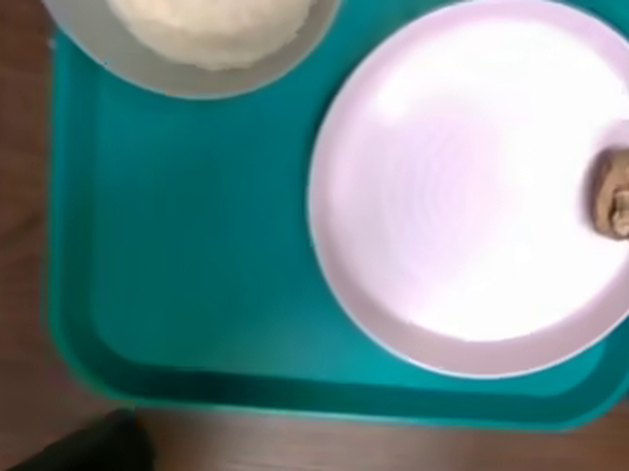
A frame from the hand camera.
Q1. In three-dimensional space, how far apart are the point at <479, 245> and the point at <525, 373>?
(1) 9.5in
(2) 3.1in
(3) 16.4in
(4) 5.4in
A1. 2

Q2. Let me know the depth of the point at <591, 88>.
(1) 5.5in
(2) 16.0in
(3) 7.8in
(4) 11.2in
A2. 4

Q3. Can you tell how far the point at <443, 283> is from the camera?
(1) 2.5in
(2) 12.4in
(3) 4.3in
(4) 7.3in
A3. 2

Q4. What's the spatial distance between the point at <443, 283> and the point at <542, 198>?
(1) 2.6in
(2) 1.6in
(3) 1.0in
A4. 1

